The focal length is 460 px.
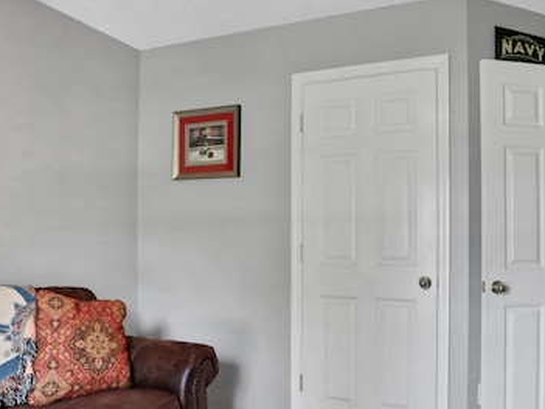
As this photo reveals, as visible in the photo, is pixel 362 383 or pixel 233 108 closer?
pixel 362 383

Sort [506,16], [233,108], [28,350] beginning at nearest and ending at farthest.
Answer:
1. [28,350]
2. [506,16]
3. [233,108]

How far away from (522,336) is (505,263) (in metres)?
0.39

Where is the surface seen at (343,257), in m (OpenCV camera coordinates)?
(0.41, 0.30, 2.58)

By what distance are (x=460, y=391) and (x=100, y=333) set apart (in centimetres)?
179

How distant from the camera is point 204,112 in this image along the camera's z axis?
3112mm

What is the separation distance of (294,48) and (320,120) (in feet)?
1.61

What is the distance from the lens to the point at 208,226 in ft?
10.0

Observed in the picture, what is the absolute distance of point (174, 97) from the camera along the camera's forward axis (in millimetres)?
3268

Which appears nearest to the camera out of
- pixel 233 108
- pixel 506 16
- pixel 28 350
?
pixel 28 350

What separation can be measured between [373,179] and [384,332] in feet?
2.77

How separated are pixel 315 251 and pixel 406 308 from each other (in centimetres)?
61

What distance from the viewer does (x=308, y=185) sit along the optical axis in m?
2.70

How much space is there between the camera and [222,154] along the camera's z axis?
3.03 metres

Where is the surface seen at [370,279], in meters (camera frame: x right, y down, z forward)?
(0.55, 0.42, 2.50)

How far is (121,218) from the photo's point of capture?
322 cm

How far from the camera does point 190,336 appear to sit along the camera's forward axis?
10.0 feet

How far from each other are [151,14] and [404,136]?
1628 millimetres

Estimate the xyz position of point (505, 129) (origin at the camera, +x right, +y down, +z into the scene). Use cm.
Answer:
(120, -38, 228)

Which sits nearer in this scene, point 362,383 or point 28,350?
point 28,350

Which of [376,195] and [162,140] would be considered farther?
[162,140]

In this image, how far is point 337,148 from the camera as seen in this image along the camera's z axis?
2.64 m

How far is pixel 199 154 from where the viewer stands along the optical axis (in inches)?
123
